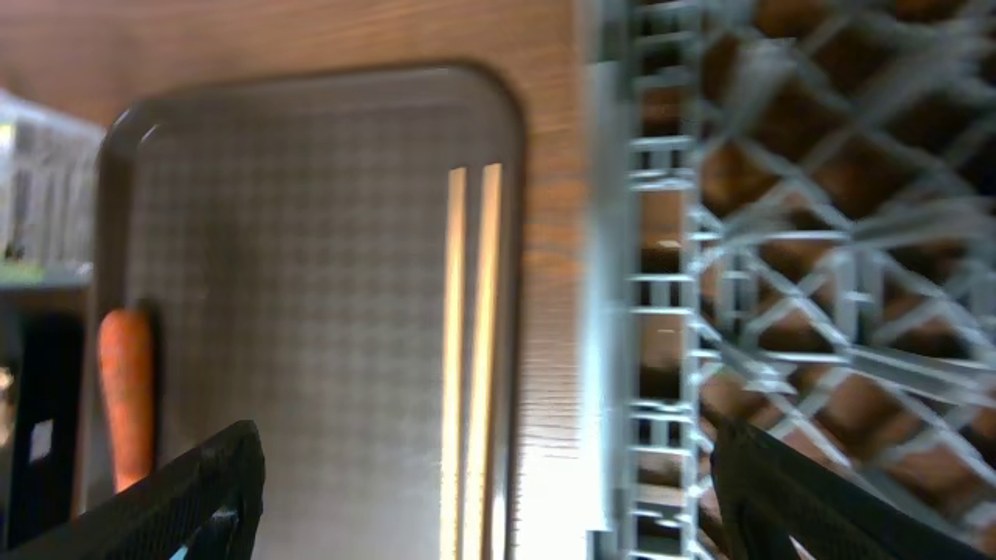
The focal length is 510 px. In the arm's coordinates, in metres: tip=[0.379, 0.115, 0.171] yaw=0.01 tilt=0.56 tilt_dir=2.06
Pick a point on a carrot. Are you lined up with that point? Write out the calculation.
Carrot: pixel (126, 333)
Going straight down, the gripper lands at: (588, 364)
Gap right in the picture ≈ -0.295 m
Gap up in the picture ≈ 0.012 m
Picture right, in the arm's axes = (cos(yaw), sin(yaw)) = (cos(0.01), sin(0.01)) = (1.000, 0.010)
Picture up, in the arm's axes = (-sin(yaw), cos(yaw)) = (-0.010, 1.000)
Move = gap right * picture right + gap up * picture up = -0.295 * (1.000, 0.010) + 0.012 * (-0.010, 1.000) = (-0.295, 0.009) m
New position = tip + move = (0.379, 0.115) + (-0.295, 0.009) = (0.084, 0.124) m
Distance to move = sqrt((-0.295)^2 + 0.009^2) = 0.295 m
Lined up (within 0.02 m)? 0.295 >= 0.02, so no
